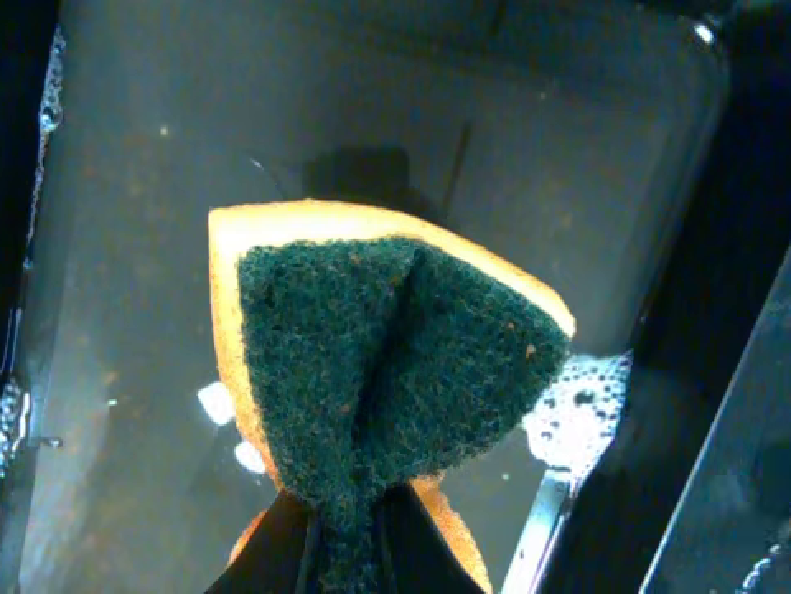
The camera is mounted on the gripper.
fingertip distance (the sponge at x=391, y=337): 0.031 m.
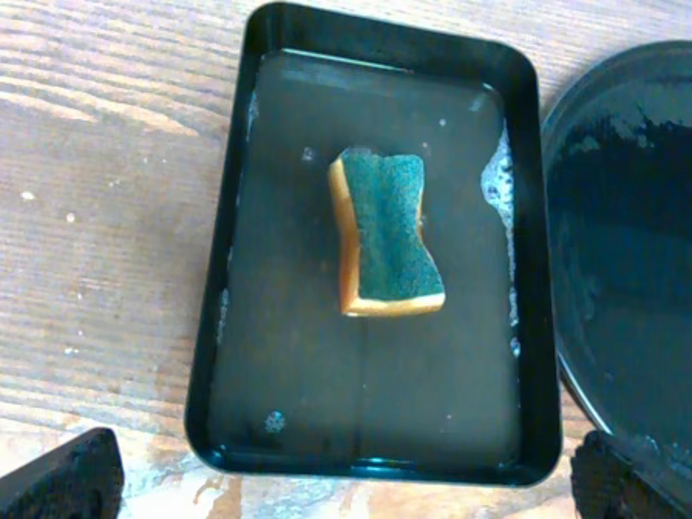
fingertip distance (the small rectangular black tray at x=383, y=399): 0.190 m.
